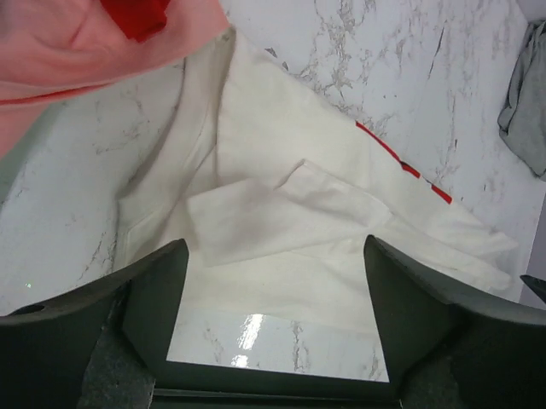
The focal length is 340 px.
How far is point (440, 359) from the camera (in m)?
0.081
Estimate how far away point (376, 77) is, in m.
0.417
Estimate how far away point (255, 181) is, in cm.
31.2
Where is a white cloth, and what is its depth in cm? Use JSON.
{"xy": [274, 232], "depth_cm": 31.3}
